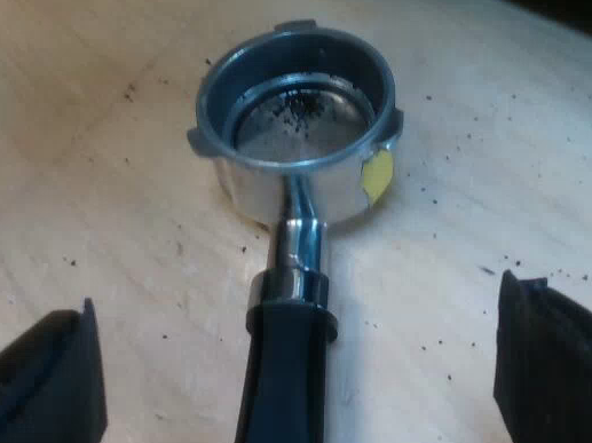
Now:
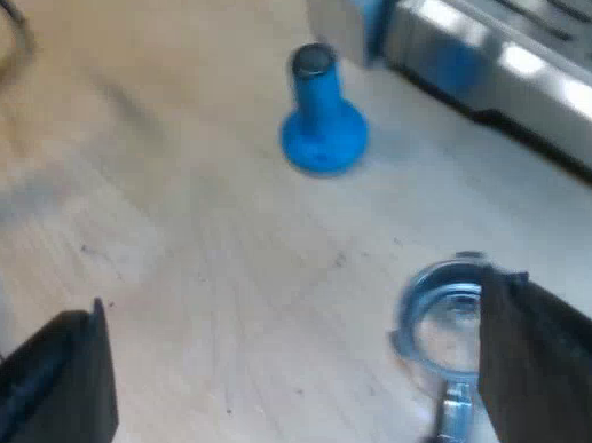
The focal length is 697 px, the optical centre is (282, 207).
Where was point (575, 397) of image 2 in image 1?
on the gripper
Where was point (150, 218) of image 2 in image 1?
out of view
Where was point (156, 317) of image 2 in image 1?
out of view
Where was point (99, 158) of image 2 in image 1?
out of view
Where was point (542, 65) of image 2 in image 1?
out of view
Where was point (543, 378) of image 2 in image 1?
on the gripper
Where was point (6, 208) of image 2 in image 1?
out of view
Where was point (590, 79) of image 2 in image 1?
out of view
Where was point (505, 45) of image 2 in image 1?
out of view
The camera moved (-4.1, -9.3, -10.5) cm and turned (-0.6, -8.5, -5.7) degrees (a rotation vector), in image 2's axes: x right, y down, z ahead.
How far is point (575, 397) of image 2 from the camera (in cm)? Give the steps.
Same point in image 1: it moves with the camera, so can't triangulate
Estimated depth ≈ 8.6 cm
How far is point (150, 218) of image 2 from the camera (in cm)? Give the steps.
Same point in image 1: out of view, so can't triangulate
Estimated depth ≈ 41.6 cm
